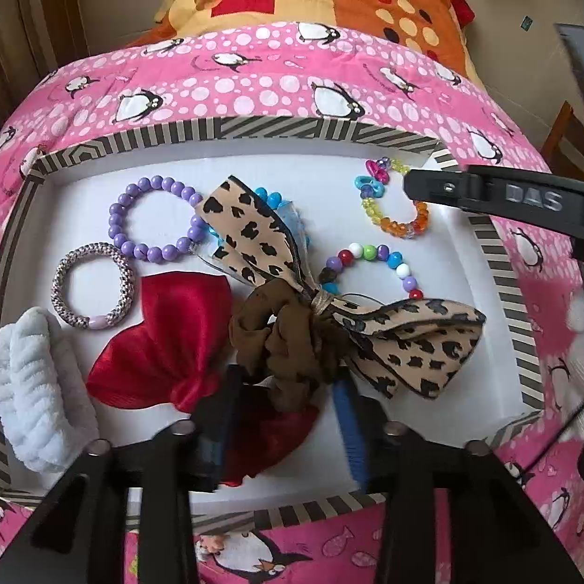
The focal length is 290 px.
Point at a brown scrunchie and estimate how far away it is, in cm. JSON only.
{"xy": [299, 350], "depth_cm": 11.0}
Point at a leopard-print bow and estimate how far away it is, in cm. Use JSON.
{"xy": [413, 343], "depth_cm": 11.2}
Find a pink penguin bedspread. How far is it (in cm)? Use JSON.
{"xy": [262, 71], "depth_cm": 22.0}
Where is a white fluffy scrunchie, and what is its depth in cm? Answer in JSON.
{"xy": [54, 420], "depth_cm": 8.6}
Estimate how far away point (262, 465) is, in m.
0.116
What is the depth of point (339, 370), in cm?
11.8
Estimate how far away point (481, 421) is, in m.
0.151
